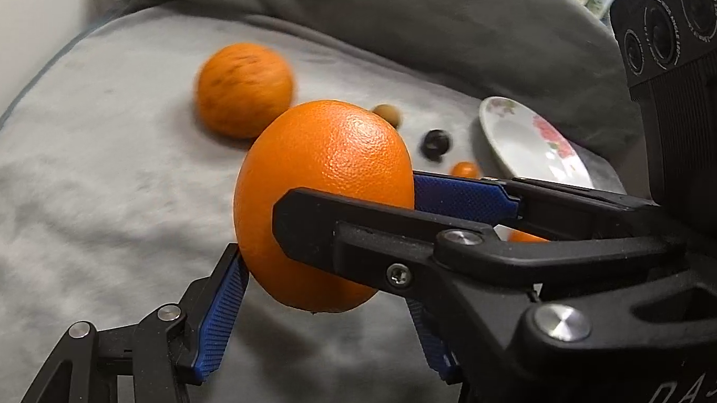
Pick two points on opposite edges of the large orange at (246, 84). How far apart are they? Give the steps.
Real size ≈ 7.0 cm
Opposite edges: (204, 123), (279, 55)
Size in the image = √((279 - 204)² + (123 - 55)²) = 101 px
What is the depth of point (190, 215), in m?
0.173
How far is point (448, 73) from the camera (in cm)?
37.7
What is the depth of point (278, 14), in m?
0.344
